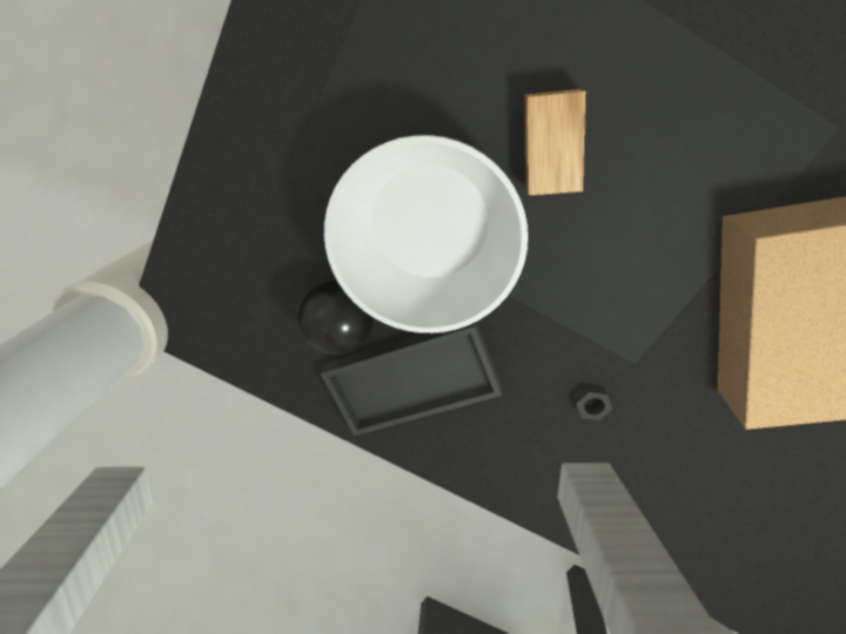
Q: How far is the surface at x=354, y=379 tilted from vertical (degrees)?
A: 90°
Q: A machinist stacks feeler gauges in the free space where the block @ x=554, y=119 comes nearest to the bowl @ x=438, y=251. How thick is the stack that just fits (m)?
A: 0.012 m
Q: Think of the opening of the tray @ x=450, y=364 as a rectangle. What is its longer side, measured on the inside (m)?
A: 0.126 m
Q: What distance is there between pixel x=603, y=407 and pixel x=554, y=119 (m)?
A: 0.236 m
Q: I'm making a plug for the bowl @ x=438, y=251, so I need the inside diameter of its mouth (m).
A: 0.126 m
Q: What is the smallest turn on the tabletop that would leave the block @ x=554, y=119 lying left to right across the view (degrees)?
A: 84°
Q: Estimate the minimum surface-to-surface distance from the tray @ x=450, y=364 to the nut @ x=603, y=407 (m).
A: 0.062 m
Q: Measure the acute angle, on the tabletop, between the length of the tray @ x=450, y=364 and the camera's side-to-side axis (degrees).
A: 22°
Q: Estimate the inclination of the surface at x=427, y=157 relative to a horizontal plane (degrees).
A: 48°
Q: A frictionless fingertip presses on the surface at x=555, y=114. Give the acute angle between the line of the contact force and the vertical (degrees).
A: 0°
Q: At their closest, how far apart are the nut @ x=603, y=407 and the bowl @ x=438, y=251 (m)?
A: 0.126 m
